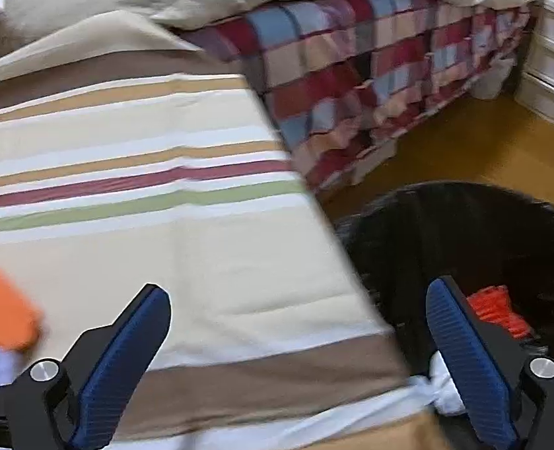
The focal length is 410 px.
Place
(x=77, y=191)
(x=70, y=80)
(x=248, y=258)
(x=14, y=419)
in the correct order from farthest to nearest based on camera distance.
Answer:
1. (x=70, y=80)
2. (x=77, y=191)
3. (x=248, y=258)
4. (x=14, y=419)

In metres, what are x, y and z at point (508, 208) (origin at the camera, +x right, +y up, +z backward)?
(0.212, 0.011, -0.330)

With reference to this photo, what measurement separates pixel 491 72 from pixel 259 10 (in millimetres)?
1348

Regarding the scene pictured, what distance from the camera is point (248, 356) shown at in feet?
0.51

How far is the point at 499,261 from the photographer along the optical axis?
13.79 inches

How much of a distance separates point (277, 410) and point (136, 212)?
12.8 cm

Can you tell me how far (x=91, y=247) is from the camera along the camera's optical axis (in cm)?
19.3

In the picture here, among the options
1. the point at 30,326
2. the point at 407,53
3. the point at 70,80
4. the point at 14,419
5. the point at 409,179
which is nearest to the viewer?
the point at 14,419

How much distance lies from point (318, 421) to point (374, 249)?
7.67 inches

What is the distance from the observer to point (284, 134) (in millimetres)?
609

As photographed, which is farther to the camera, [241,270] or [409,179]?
[409,179]

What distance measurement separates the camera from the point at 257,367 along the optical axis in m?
0.15

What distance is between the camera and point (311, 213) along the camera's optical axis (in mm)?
214

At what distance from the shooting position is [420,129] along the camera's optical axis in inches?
54.12

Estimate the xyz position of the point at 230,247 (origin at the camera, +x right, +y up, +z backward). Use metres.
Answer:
(-0.022, -0.011, -0.195)

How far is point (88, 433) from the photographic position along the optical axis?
67 millimetres

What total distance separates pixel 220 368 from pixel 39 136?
0.22 meters

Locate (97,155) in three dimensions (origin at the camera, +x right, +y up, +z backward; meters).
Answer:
(-0.118, 0.043, -0.244)

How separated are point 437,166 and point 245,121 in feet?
3.69

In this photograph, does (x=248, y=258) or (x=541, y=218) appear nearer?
(x=248, y=258)

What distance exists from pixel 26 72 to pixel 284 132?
1.289ft

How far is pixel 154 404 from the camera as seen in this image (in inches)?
5.57

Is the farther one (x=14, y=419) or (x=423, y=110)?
(x=423, y=110)
